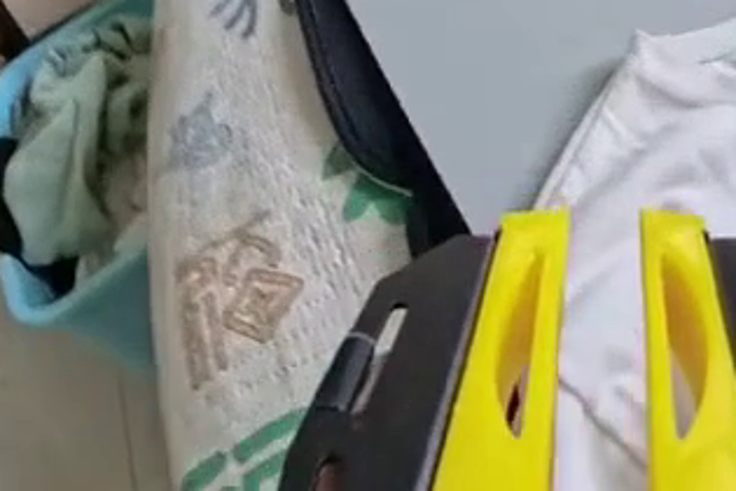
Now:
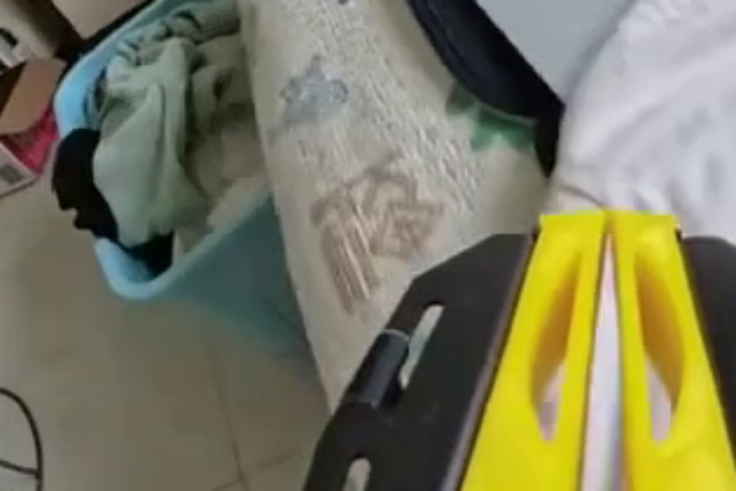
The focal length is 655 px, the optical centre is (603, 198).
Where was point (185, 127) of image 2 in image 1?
[97, 147]
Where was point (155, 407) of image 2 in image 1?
[58, 431]
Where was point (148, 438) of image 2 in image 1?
[49, 461]
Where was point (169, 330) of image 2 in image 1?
[78, 352]
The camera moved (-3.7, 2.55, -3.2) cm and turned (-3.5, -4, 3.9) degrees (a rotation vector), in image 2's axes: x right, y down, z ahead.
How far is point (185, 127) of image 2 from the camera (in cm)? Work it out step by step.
In image 1: (97, 147)
Lens distortion: too large to triangulate
Depth ≈ 65.2 cm
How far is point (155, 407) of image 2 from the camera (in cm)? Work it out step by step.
In image 1: (58, 431)
Lens distortion: too large to triangulate
Depth ≈ 80.4 cm
